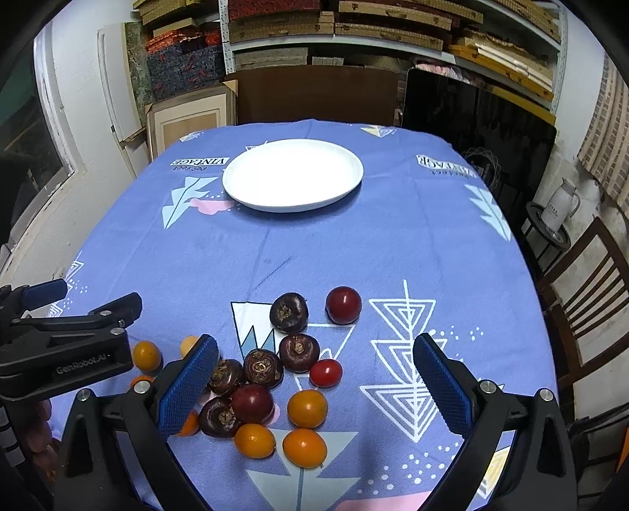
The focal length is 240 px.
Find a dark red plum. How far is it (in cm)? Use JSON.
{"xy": [343, 304], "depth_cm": 24.6}
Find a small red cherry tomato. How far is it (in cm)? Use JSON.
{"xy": [326, 373], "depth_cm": 21.0}
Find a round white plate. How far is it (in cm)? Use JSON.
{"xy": [293, 175], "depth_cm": 44.1}
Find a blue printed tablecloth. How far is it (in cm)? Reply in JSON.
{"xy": [354, 251], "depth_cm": 32.7}
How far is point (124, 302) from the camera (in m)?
0.114
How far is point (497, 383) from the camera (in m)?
0.202
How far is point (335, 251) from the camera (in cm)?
32.7
